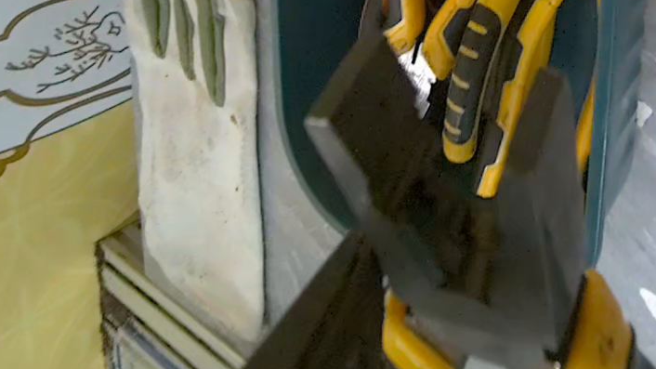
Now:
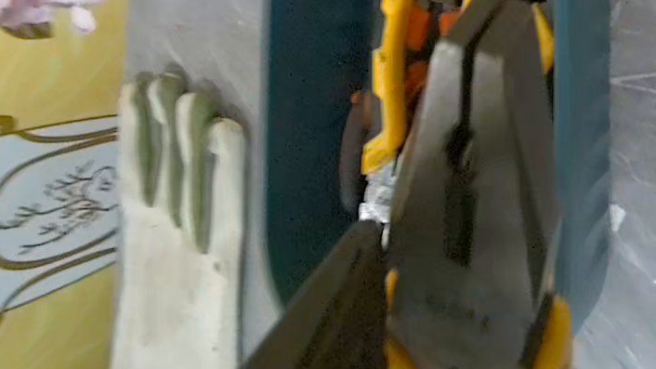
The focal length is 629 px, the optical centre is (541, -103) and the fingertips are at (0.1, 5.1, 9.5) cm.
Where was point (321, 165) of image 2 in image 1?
[338, 39]
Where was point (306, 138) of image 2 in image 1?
[319, 11]
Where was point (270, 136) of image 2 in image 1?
[280, 6]
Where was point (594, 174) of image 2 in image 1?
[626, 79]
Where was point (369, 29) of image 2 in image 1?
out of view
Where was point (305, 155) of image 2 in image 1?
[319, 29]
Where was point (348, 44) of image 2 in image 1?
out of view
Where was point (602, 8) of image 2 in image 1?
out of view
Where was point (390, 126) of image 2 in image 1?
[409, 17]
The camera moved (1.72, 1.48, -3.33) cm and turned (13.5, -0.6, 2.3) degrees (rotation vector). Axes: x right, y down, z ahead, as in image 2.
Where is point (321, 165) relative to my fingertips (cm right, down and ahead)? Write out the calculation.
In image 1: (338, 39)
Lens distortion: small, but non-square pixels can throw off triangulation
Depth by eye ≈ 31.3 cm
Right of the camera ≈ -11.0 cm
Down from the camera ≈ 12.5 cm
Offset = (right, down, depth) − fingertips = (-11.0, 12.5, 31.3) − (0.1, 5.1, 9.5) = (-11.1, 7.4, 21.8) cm
Between the fingers? no
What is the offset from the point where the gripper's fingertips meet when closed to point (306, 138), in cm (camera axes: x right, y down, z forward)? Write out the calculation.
In image 1: (319, 11)
Lens distortion: small, but non-square pixels can throw off triangulation
Depth by eye ≈ 30.9 cm
Right of the camera ≈ -11.6 cm
Down from the camera ≈ 11.0 cm
Offset = (right, down, depth) − fingertips = (-11.6, 11.0, 30.9) − (0.1, 5.1, 9.5) = (-11.7, 5.9, 21.4) cm
Between the fingers? no
